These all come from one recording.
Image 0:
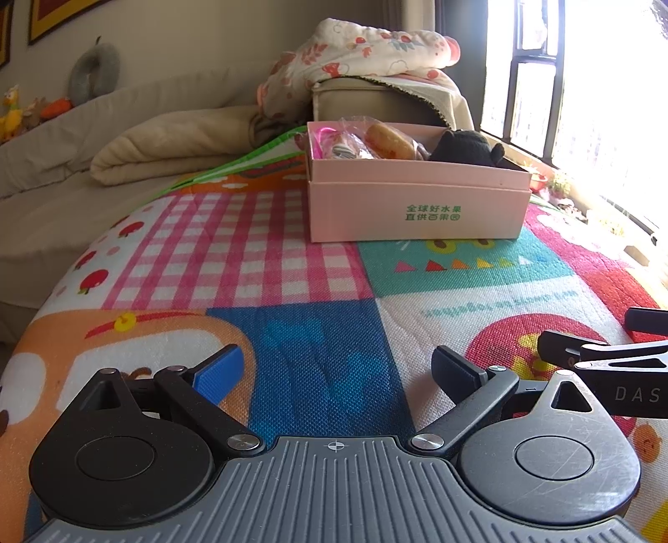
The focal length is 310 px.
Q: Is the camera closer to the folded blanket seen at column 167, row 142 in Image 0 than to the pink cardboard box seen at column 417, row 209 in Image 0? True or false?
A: False
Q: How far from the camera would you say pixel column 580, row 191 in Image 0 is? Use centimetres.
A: 173.5cm
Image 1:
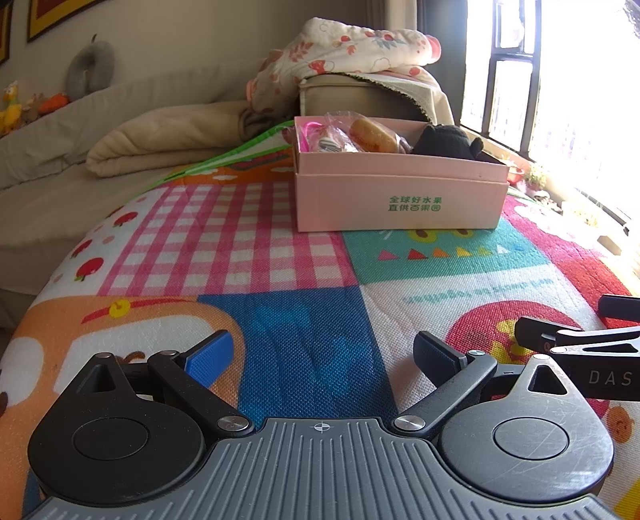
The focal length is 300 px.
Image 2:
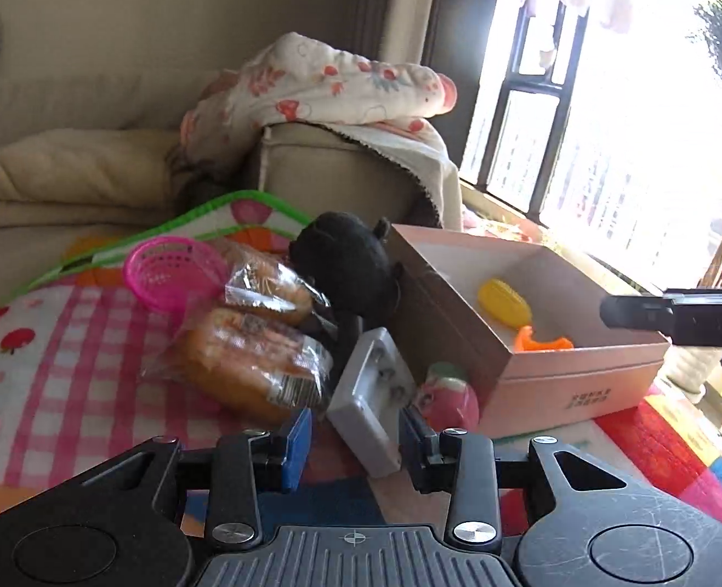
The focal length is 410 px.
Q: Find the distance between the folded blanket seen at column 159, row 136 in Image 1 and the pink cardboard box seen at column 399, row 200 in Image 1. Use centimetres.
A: 60.1cm
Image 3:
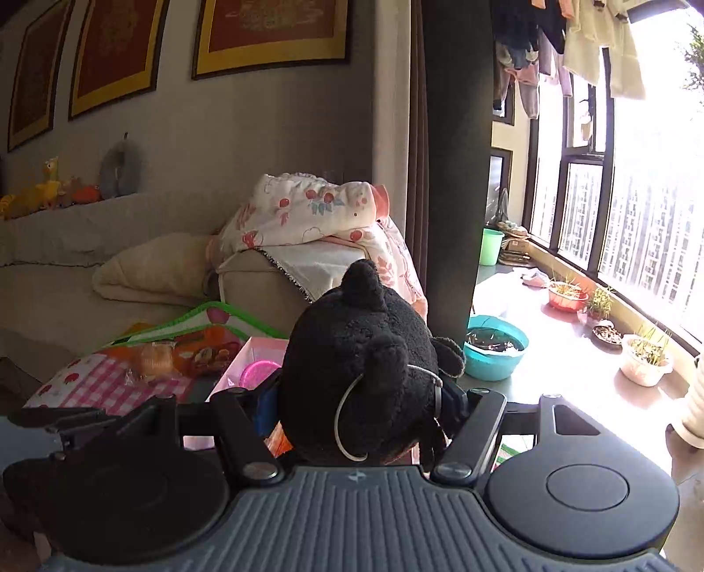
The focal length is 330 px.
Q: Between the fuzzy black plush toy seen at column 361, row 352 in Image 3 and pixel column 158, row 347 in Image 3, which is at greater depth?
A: Pixel column 158, row 347 in Image 3
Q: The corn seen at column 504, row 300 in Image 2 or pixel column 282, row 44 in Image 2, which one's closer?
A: The corn seen at column 504, row 300 in Image 2
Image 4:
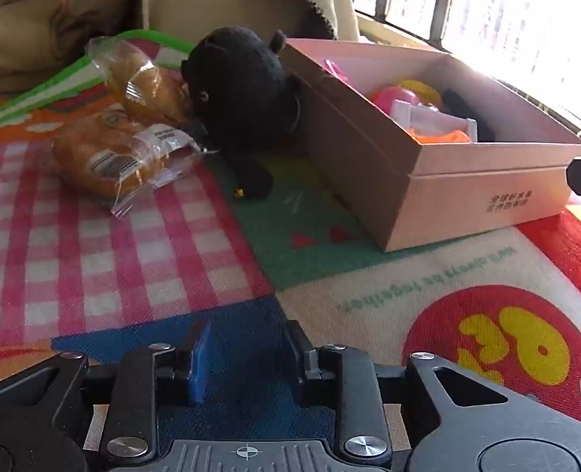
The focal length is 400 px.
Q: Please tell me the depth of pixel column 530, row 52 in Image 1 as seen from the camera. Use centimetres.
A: 161.7cm
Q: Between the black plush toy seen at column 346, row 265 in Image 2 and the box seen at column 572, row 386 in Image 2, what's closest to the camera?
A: The box
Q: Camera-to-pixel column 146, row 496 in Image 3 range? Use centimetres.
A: 4.2cm
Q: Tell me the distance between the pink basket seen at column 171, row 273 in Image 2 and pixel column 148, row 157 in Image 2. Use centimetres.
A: 38.2cm
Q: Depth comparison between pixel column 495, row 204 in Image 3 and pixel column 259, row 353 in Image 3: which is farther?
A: Pixel column 495, row 204 in Image 3
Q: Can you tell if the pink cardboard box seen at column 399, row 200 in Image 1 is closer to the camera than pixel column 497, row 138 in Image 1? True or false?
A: True
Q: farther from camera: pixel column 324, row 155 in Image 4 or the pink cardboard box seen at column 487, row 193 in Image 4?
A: Pixel column 324, row 155 in Image 4
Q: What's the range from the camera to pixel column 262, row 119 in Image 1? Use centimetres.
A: 58.8cm
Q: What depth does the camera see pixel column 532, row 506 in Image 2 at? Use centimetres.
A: 7.5cm
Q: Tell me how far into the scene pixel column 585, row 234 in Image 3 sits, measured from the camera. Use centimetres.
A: 229.2cm
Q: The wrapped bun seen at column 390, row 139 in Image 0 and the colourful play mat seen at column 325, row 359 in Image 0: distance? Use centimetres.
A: 23.4cm
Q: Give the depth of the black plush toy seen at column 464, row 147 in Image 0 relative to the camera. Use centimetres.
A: 25.7cm
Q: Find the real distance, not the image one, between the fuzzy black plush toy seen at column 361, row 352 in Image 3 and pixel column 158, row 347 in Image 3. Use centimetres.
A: 43.7cm
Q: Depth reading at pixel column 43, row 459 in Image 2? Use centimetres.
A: 14.9cm
